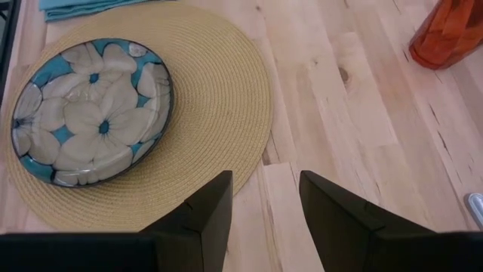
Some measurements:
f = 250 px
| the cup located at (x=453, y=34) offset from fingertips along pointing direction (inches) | 8.6 |
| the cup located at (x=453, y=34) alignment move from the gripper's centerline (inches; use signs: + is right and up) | [9.4, 2.7] |
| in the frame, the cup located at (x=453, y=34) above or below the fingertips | above |
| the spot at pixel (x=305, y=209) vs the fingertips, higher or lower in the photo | lower |
